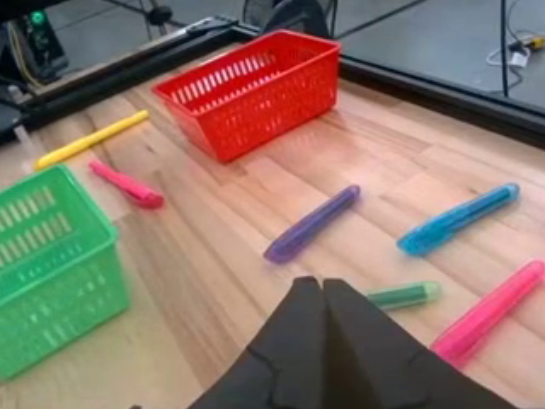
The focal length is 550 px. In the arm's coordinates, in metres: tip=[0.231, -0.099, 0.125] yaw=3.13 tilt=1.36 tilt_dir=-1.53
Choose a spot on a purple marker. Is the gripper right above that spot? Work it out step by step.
Purple marker: pixel (312, 220)
Spot straight below the gripper: below the image
Error right in the image ≈ -0.013 m
Error up in the image ≈ 0.225 m
Image right, in the arm's axes = (cos(yaw), sin(yaw)) = (cos(3.13), sin(3.13)) = (-1.000, 0.012)
Image up, in the arm's axes = (-sin(yaw), cos(yaw)) = (-0.012, -1.000)
Move = error right × image right + error up × image up = -0.013 × (-1.000, 0.012) + 0.225 × (-0.012, -1.000) = (0.010, -0.225) m
New position = tip + move = (0.231, -0.099) + (0.010, -0.225) = (0.241, -0.324) m
Distance to move = √(0.010² + (-0.225)²) = 0.225 m
Lined up (within 0.02 m)? 0.225 ≥ 0.02, so no
